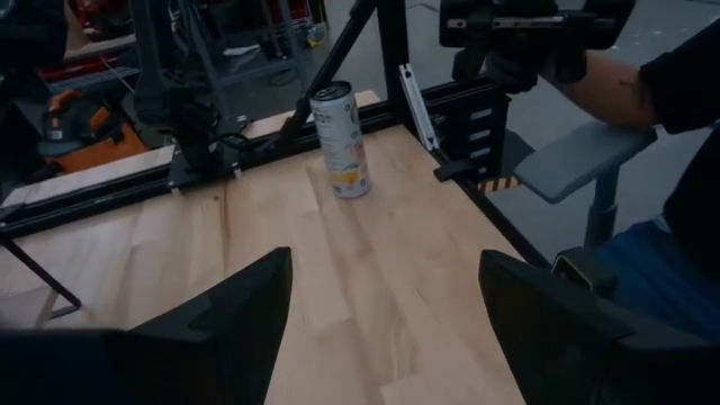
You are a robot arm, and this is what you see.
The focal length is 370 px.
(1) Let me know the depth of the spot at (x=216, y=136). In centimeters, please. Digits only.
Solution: 62.6
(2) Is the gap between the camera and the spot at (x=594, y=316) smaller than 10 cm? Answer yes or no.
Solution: yes
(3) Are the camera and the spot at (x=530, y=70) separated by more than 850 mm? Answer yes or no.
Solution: no
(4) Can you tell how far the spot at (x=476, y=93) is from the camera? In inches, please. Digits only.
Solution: 27.0
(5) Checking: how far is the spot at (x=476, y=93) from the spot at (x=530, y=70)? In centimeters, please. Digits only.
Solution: 31.9
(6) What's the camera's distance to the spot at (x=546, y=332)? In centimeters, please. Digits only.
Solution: 7.7
